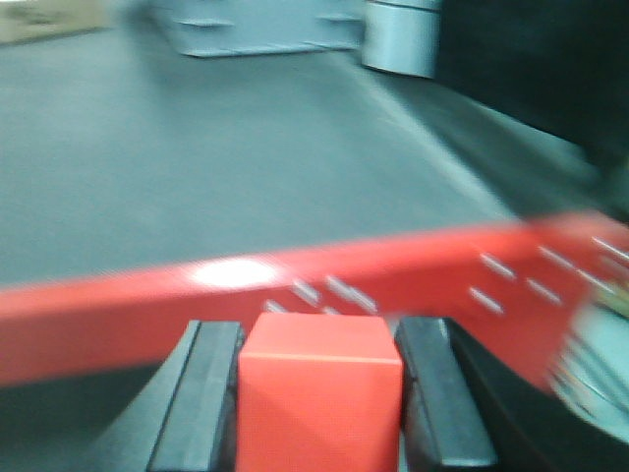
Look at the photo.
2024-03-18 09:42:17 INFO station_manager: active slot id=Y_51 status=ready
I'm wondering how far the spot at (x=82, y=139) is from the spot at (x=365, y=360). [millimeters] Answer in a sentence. The direct distance between the spot at (x=365, y=360) and the spot at (x=82, y=139) works out to 773 mm.
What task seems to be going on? Holding and moving a block
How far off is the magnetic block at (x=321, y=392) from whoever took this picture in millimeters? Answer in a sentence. The distance from the camera to the magnetic block at (x=321, y=392) comes out to 97 mm.
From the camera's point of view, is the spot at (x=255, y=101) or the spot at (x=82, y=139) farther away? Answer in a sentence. In terms of distance to the camera, between the spot at (x=82, y=139) and the spot at (x=255, y=101) the larger belongs to the spot at (x=255, y=101).
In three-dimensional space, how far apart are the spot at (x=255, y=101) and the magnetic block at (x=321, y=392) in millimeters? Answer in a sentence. The magnetic block at (x=321, y=392) lies at a distance from the spot at (x=255, y=101) of about 870 mm.
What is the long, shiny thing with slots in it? A red metal bar
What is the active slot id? The active slot id is Y_51.
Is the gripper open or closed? The gripper is closed around an object.
